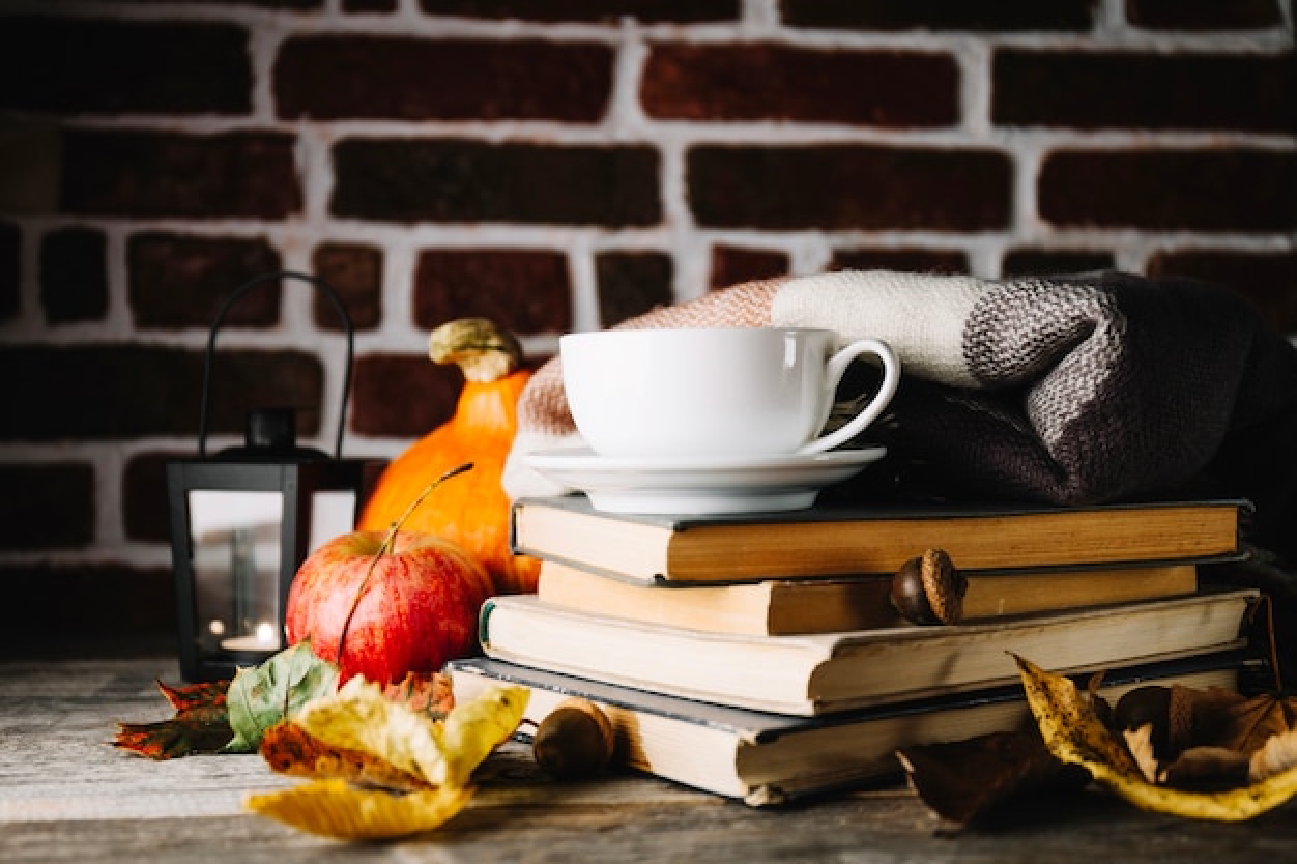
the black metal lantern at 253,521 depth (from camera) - 94.3 cm
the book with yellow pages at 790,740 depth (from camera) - 69.9 cm
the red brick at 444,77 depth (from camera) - 112.1 cm
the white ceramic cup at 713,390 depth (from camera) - 75.8 cm
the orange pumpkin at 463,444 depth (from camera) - 99.1 cm
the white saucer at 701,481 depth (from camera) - 74.7 cm
